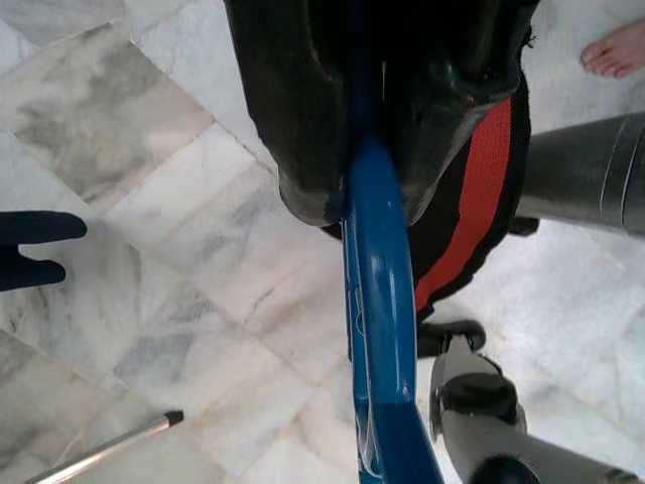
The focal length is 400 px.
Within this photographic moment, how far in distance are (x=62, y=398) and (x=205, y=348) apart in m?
0.34

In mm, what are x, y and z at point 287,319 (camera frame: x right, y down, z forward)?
(-71, 147, 809)

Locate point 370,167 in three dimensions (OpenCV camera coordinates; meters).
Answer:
(0.008, -0.013, 0.068)

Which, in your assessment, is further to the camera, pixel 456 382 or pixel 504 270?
pixel 504 270

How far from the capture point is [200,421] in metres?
0.83

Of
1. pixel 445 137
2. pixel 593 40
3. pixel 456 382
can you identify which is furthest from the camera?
pixel 593 40

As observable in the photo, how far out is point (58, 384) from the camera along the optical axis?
854mm

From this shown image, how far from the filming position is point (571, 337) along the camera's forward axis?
774 mm

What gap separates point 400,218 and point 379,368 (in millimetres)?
26

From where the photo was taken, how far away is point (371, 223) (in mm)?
66

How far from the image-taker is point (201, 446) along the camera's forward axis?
836 mm

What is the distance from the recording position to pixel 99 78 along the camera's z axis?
81.1cm

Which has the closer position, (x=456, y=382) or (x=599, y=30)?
(x=456, y=382)

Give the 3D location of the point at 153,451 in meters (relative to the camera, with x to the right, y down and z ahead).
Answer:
(-0.361, 0.437, 0.845)

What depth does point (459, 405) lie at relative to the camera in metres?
0.43

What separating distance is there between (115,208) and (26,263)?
0.663ft

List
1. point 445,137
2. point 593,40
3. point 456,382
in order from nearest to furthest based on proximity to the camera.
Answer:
point 445,137 → point 456,382 → point 593,40

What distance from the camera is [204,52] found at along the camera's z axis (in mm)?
798

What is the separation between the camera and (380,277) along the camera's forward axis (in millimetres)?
66

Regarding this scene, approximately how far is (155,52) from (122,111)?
5.33 inches

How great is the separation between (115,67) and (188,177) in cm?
27.2

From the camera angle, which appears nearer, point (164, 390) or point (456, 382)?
point (456, 382)

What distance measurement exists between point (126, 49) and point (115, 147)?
0.648 feet
